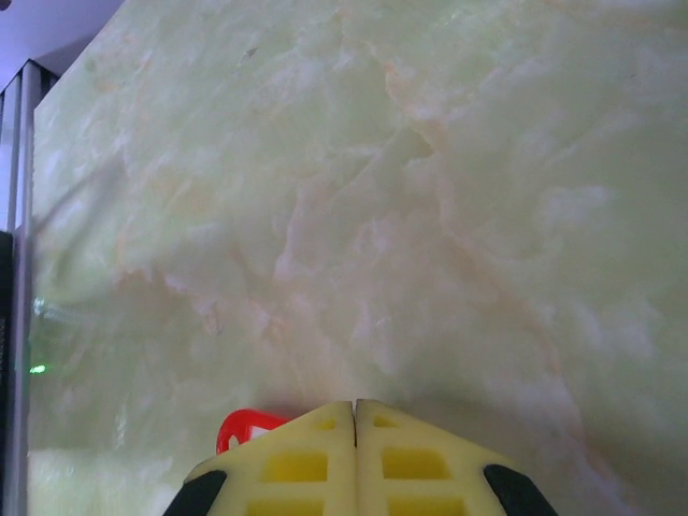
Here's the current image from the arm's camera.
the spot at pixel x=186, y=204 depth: 18.0 cm
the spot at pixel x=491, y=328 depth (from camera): 9.8 cm
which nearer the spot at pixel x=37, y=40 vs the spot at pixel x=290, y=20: the spot at pixel x=290, y=20
